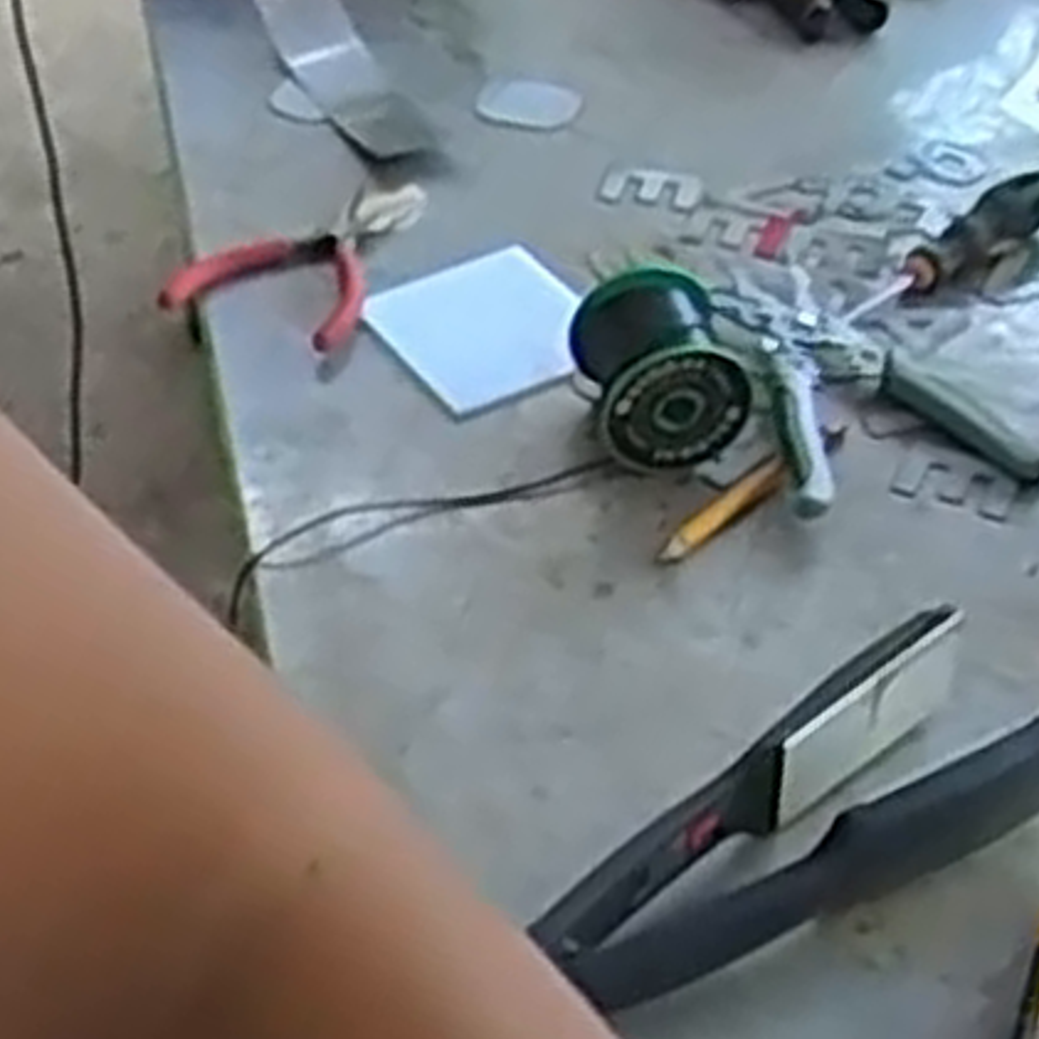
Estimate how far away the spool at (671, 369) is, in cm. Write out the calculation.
Endpoints: (620, 272), (697, 466)
Real size ≈ 9.9 cm
Apparent size = √((697 - 620)² + (466 - 272)²) = 209 px
Focal length ≈ 1950 px
Depth = focal length × real size / apparent size = 1950 × 9.9 / 209 = 92.4 cm
